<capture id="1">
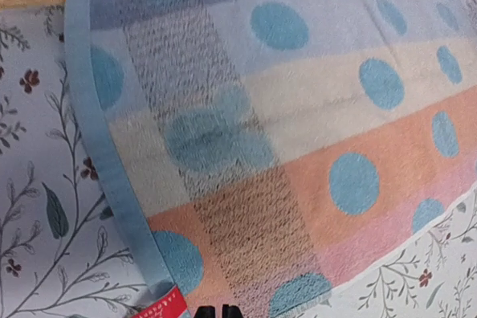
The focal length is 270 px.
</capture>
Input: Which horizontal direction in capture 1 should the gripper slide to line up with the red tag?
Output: left
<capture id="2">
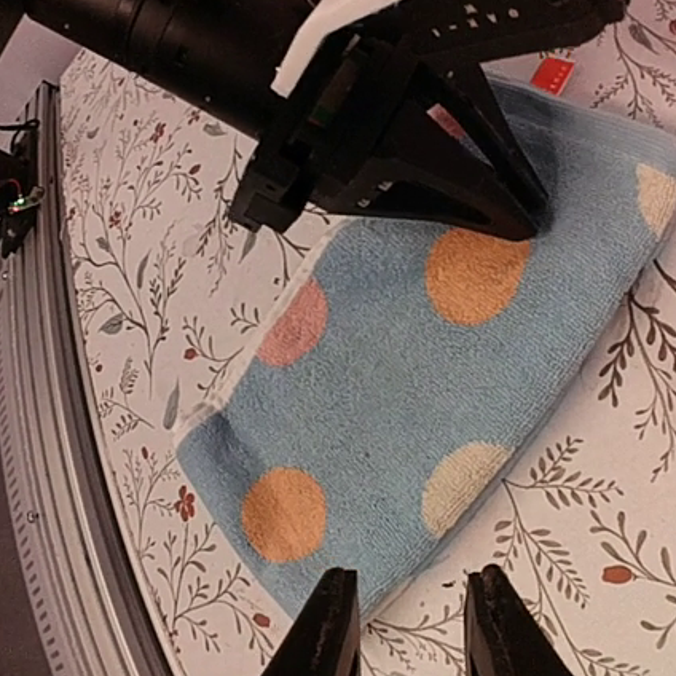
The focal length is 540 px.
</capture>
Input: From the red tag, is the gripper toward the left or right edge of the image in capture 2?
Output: left
